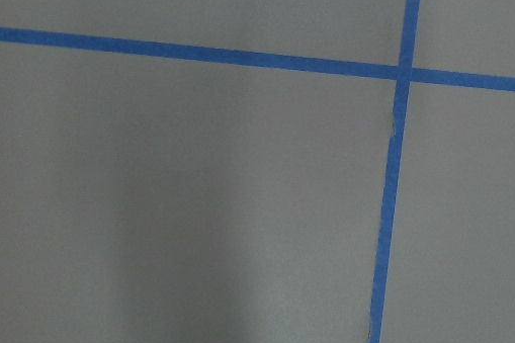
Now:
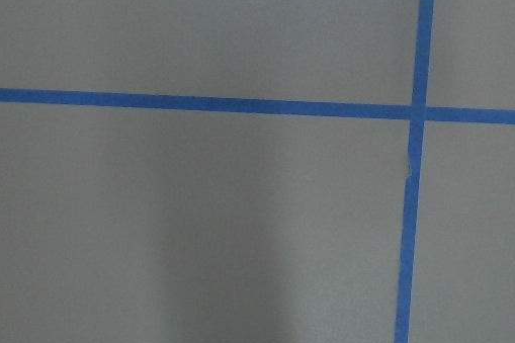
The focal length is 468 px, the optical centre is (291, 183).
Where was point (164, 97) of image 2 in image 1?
[146, 43]
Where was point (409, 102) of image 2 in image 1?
[395, 62]
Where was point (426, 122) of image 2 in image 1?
[411, 83]
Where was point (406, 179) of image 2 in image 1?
[389, 140]
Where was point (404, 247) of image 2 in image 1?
[384, 209]
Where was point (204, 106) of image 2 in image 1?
[188, 55]
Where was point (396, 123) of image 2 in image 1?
[381, 83]
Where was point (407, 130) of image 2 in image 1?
[392, 89]
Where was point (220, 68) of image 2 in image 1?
[205, 16]
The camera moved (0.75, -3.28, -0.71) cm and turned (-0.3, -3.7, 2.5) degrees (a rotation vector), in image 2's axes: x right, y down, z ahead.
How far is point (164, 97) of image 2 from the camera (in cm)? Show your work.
Match in image 1: (146, 43)
Lens distortion: small
Corrected for the turn = (146, 43) rotated by (0.3, 3.7, -2.5) degrees = (172, 49)
Parallax in y = 49 - 97 = -48 px
Pixels from centre = 49 - 183 = -134 px
Depth = (focal length × move down - pixels from centre × move ahead) / parallax = (468 × (-3.28) - (-134) × (-0.71)) / (-48) = (-1535.04 - 95.14) / (-48) = -1630.18 / (-48) = 34.0 cm
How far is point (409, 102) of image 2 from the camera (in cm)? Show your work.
Match in image 1: (395, 62)
Lens distortion: small
Corrected for the turn = (395, 62) rotated by (0.3, 3.7, -2.5) degrees = (422, 52)
Parallax in y = 52 - 102 = -50 px
Pixels from centre = 52 - 183 = -131 px
Depth = (focal length × move down - pixels from centre × move ahead) / parallax = (468 × (-3.28) - (-131) × (-0.71)) / (-50) = (-1535.04 - 93.01) / (-50) = -1628.05 / (-50) = 32.6 cm
